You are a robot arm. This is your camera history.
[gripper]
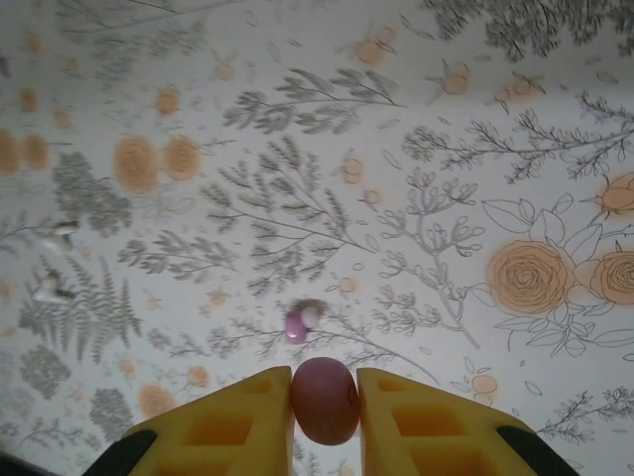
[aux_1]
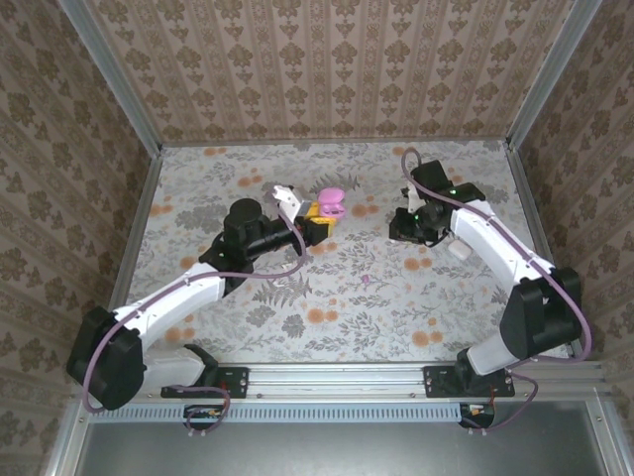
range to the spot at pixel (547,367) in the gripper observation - 20 cm
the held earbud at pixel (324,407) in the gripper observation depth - 8 cm
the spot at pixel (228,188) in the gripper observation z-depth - 25 cm
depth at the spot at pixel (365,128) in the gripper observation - 21 cm
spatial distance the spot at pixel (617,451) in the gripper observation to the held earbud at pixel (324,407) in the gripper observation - 20 cm
